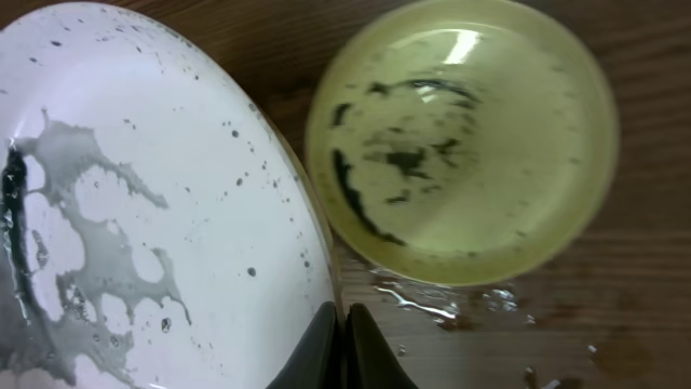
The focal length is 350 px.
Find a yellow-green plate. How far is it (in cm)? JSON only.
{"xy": [464, 141], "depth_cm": 23.0}
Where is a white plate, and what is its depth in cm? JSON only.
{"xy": [141, 216], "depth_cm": 12.4}
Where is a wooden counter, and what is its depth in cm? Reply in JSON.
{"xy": [637, 323], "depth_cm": 23.9}
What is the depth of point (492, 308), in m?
0.265
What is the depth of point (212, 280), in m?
0.115
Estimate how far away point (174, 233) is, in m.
0.120
